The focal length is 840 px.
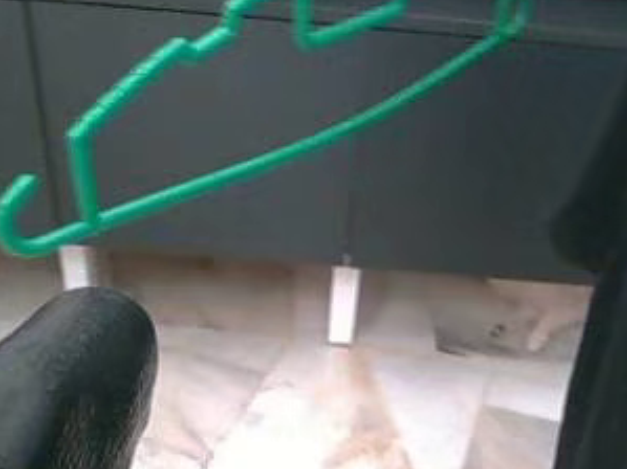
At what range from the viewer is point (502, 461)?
3.574 ft

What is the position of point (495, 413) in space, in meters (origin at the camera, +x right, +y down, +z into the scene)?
(0.259, 0.252, 1.165)

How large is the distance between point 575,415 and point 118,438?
58.4 centimetres

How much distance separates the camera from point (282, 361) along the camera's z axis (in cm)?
125.1

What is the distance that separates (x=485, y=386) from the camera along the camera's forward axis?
3.972ft

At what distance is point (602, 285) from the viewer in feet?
1.790

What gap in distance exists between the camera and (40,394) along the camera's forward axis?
2.88 inches

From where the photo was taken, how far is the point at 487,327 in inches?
51.48

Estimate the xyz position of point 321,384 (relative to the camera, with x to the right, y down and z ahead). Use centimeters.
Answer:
(1.5, 21.7, 121.3)

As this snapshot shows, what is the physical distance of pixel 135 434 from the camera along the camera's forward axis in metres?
0.094

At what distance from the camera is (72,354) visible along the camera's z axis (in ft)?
0.264

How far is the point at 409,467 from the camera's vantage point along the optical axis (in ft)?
3.539

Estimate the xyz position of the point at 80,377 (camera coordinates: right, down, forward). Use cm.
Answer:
(-2.1, 1.3, 7.8)
